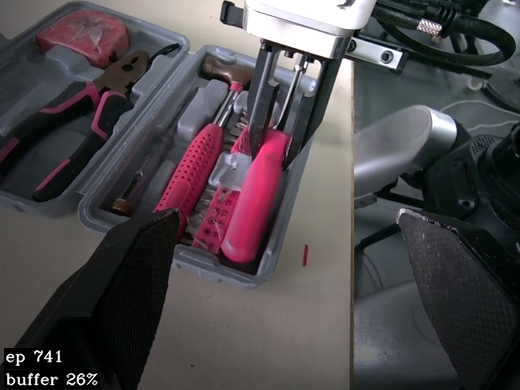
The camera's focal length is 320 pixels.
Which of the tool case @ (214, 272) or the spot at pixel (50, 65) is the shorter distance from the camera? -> The tool case @ (214, 272).
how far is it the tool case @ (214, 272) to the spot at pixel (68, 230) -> Around 3.8 inches.
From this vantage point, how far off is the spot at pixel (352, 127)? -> Around 10.9 inches.
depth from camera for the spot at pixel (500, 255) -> Around 2.6 inches.
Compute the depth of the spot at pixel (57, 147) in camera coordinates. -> Around 8.1 inches.
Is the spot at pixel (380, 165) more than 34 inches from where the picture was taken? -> Nope.
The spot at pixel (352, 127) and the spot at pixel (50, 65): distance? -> Around 9.6 inches.
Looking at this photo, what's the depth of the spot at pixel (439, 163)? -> Around 13.4 inches.
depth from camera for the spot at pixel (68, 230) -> Around 7.5 inches.
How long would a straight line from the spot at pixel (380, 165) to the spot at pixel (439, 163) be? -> Around 3.0 inches.
